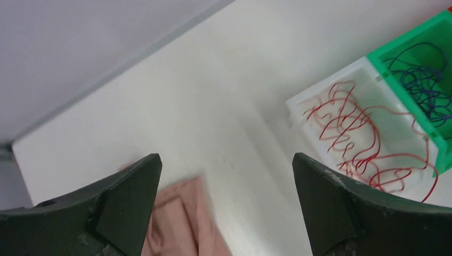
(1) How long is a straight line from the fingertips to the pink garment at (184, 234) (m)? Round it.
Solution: It measures 0.24 meters.
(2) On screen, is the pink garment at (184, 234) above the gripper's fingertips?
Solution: No.
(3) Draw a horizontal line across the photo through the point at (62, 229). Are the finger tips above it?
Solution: Yes.
